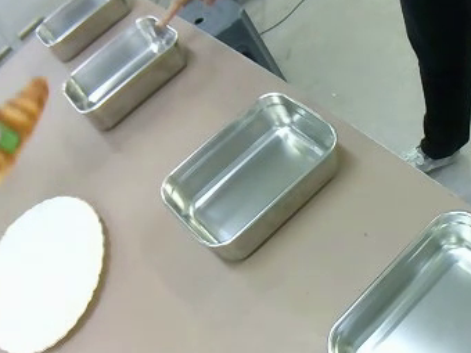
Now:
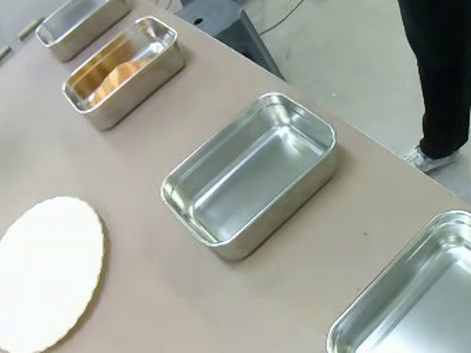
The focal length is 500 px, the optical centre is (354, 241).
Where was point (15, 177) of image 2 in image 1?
[15, 177]
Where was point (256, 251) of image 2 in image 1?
[257, 251]
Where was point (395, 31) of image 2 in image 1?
[396, 31]
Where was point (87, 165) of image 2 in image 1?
[88, 165]
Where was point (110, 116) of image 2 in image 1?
[110, 117]
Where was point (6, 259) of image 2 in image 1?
[6, 259]
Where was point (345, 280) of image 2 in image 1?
[346, 280]
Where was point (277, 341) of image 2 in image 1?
[278, 341]
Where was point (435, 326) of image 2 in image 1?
[436, 326]
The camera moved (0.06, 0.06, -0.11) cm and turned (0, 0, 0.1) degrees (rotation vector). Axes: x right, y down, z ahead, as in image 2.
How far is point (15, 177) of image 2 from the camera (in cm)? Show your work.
Match in image 1: (15, 177)
Lens distortion: too large to triangulate
Depth ≈ 67.3 cm
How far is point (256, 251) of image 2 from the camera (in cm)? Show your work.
Match in image 1: (257, 251)
Lens distortion: small
Corrected for the turn = (257, 251) rotated by (0, 0, -0.1) degrees = (257, 251)
Parallax in x = 257 − 256 = 1 px, too small to triangulate
Depth ≈ 53.7 cm
